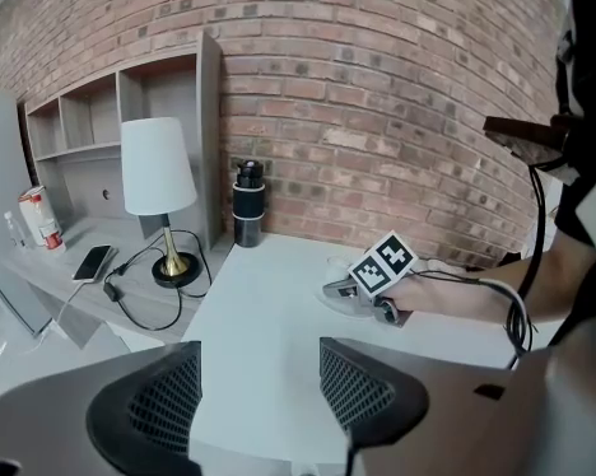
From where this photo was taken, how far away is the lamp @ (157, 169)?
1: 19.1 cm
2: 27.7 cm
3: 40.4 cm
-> 2
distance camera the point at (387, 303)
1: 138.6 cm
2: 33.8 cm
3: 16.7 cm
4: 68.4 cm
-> 2
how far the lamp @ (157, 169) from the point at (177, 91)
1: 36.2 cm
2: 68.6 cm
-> 1
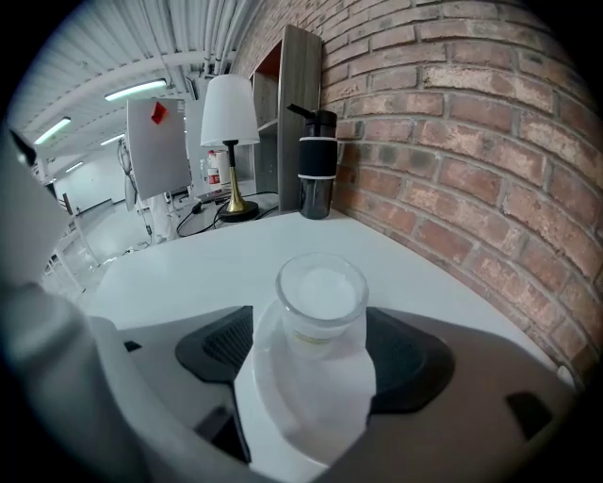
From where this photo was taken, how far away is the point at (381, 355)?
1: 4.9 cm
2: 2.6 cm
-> 1
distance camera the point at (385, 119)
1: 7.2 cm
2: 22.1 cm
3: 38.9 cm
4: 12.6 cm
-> 2
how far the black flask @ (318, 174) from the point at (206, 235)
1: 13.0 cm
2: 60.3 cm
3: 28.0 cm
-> 3
